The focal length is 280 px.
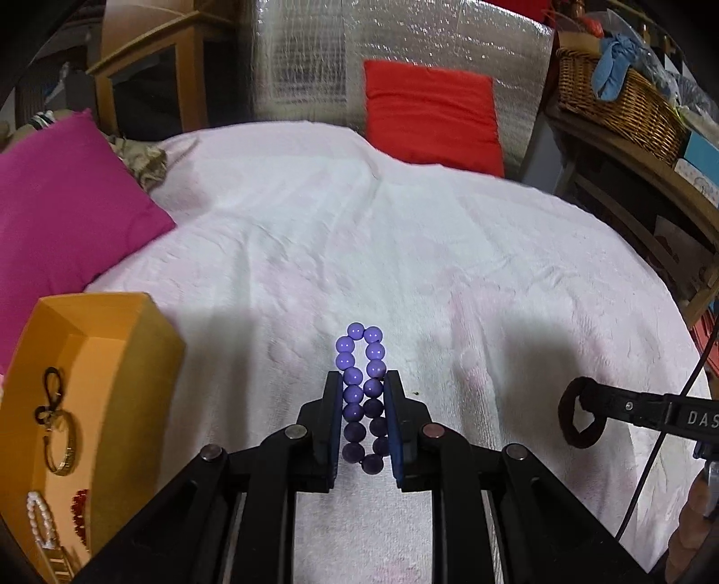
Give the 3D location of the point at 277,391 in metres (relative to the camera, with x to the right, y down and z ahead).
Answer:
(-0.055, 0.056, 0.175)

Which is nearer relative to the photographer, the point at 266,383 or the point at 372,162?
the point at 266,383

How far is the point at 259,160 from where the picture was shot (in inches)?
15.78

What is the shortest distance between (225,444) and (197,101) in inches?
31.99

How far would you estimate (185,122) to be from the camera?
529mm

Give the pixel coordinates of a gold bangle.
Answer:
(65,449)

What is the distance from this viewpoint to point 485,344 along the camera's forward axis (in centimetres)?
20.5

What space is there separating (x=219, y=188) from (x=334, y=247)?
0.925ft

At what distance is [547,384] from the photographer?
181 mm

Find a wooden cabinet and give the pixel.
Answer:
(148,81)

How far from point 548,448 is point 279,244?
0.310 meters

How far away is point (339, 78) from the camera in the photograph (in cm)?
64.1

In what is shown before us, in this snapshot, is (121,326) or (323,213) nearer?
(121,326)

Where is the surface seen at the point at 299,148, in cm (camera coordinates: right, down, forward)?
(-10.5, -28.2, 41.9)

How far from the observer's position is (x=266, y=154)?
0.405 meters

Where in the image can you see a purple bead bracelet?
(362, 355)

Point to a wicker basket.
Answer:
(625,103)

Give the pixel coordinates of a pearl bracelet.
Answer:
[38, 517]

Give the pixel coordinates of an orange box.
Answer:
(113, 360)

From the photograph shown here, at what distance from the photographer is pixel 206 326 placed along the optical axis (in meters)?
0.202

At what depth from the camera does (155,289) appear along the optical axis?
0.234 meters

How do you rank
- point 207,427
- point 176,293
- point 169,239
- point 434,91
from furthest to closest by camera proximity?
1. point 434,91
2. point 169,239
3. point 176,293
4. point 207,427

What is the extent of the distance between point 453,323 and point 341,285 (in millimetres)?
102
